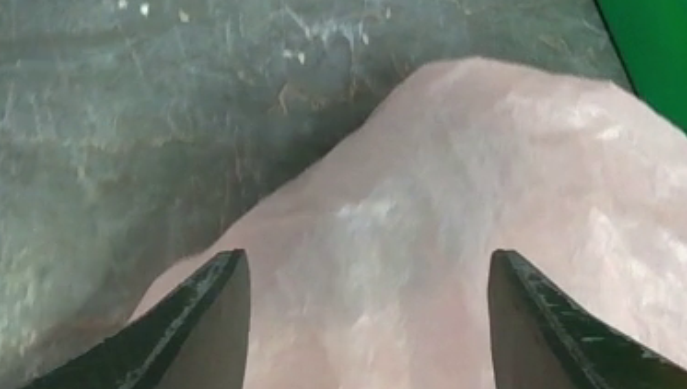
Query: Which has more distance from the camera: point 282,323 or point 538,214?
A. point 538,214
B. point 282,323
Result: A
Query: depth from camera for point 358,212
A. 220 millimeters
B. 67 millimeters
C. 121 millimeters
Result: A
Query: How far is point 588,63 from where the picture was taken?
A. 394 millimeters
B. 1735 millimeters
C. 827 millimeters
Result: A
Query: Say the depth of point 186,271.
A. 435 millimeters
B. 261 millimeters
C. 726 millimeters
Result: B
